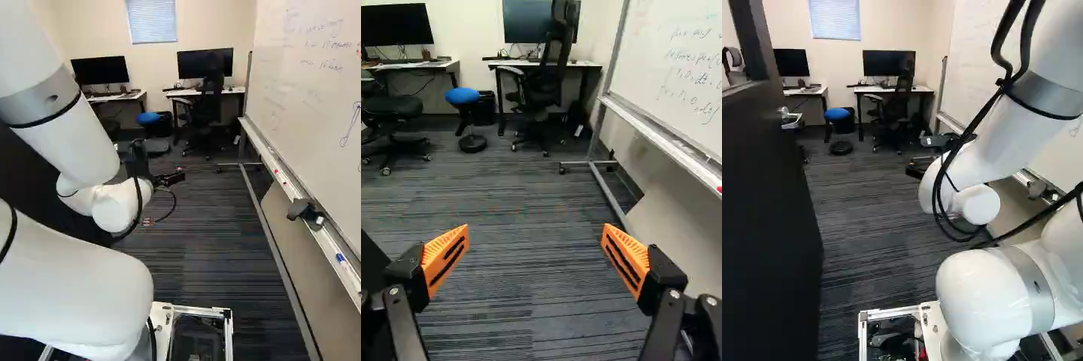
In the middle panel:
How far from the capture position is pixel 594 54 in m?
2.25

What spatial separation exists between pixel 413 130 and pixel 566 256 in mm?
2503

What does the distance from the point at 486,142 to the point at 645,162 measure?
5.196 ft

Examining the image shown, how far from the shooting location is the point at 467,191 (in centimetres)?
146.7

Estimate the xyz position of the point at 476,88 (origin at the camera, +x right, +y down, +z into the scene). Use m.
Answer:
(-0.895, -1.259, 2.438)

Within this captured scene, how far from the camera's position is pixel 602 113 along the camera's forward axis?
1.43 meters

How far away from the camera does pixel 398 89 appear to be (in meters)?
2.35

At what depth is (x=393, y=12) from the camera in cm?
173.3

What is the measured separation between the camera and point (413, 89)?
7.750 feet

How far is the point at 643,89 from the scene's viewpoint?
958 millimetres

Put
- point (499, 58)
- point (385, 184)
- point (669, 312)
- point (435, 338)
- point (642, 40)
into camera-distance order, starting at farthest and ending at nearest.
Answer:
1. point (499, 58)
2. point (385, 184)
3. point (642, 40)
4. point (435, 338)
5. point (669, 312)

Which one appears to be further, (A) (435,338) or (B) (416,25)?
(B) (416,25)

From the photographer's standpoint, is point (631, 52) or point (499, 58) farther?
point (499, 58)

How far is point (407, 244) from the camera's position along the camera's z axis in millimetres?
1057

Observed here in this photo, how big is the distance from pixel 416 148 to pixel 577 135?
75.10 inches

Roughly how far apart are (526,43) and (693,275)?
2.58m

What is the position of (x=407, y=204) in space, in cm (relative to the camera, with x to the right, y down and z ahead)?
(-104.1, 18.9, 130.9)

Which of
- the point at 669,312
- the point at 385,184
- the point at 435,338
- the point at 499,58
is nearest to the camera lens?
the point at 669,312

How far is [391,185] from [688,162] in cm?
199.9

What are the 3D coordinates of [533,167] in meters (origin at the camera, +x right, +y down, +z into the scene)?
(-0.083, -0.121, 1.777)

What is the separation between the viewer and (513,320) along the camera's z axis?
0.79 meters

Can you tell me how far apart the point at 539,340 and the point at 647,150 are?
1.35 metres

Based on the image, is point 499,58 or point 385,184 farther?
point 499,58
